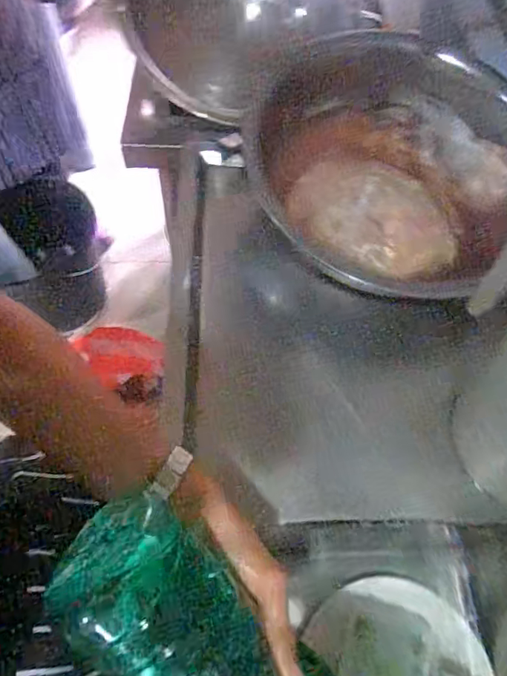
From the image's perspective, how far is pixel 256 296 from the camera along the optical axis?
68.9 centimetres

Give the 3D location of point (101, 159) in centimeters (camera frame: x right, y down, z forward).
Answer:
(-59.9, -70.9, 198.5)

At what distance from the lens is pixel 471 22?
89.1 centimetres

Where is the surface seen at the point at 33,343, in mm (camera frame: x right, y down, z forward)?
(-152, 2, 360)

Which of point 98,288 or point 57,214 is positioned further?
point 98,288

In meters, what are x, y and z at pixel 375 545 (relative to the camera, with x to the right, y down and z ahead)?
(0.179, 0.300, 0.768)

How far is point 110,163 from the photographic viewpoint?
1995mm

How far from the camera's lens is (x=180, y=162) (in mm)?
768

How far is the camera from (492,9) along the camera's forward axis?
2.797ft

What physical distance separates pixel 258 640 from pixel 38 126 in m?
1.230

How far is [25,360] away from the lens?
361 millimetres

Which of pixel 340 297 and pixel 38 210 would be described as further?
pixel 38 210

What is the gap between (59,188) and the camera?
1.319 meters

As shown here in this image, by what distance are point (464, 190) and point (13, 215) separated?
3.710ft

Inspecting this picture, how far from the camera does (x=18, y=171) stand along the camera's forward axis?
1268 millimetres

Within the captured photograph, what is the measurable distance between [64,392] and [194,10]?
75.2 cm

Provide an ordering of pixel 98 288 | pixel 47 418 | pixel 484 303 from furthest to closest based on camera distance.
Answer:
1. pixel 98 288
2. pixel 484 303
3. pixel 47 418

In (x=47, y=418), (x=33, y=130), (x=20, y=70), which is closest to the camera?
(x=47, y=418)

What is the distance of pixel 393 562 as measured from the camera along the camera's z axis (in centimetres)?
75.6

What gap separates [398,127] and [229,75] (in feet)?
1.030

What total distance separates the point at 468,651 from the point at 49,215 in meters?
1.292

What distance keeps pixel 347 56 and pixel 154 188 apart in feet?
4.550
